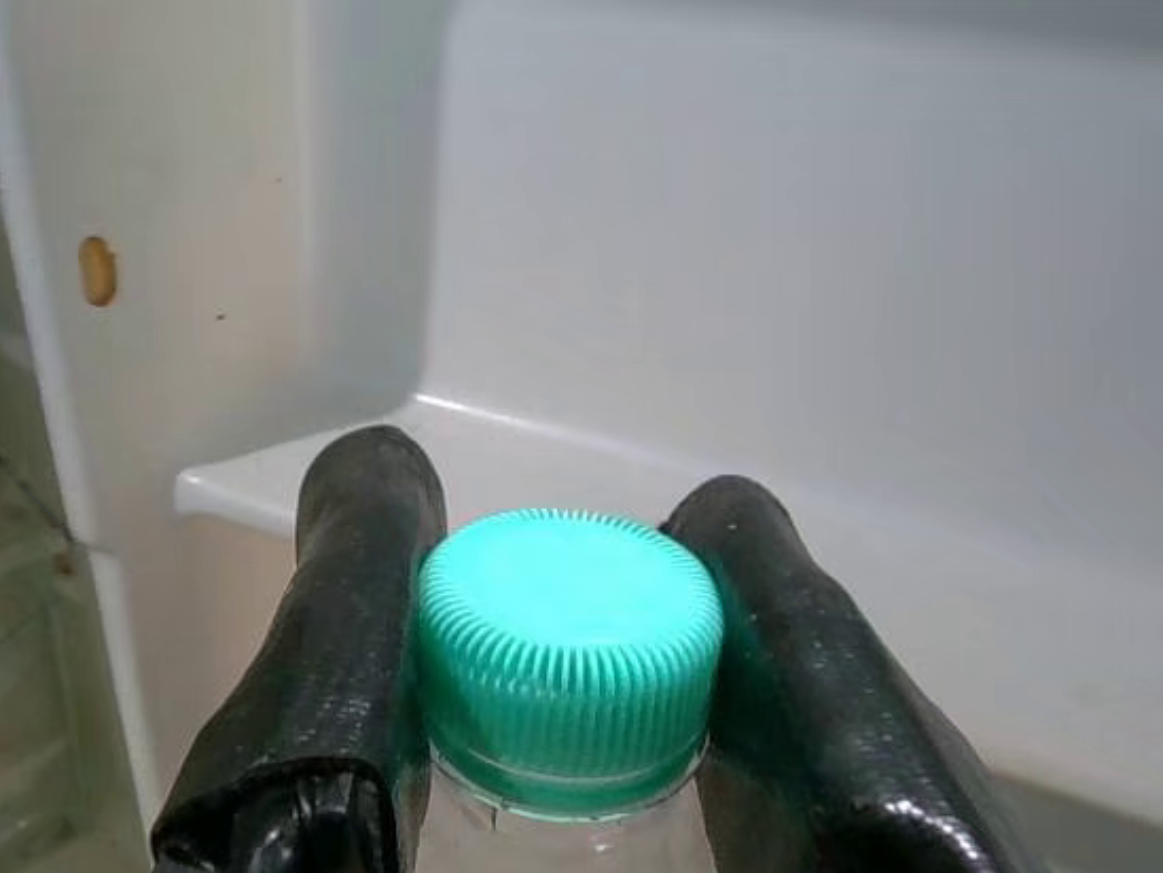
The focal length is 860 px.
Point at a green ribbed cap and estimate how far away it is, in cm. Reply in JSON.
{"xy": [573, 626], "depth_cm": 7.1}
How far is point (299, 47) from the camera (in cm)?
19.2
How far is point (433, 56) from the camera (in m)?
0.193
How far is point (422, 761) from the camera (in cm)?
7.1
